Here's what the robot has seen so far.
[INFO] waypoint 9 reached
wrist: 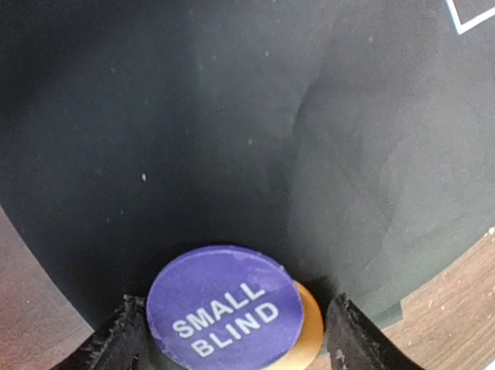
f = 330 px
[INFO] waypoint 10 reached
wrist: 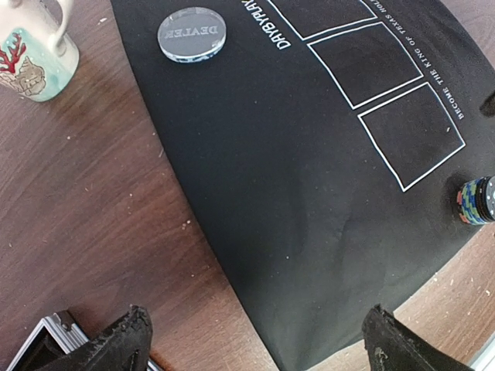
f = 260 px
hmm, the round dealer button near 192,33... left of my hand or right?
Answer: left
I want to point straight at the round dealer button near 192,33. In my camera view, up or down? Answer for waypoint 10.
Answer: up
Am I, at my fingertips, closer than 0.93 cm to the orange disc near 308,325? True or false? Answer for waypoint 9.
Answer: false
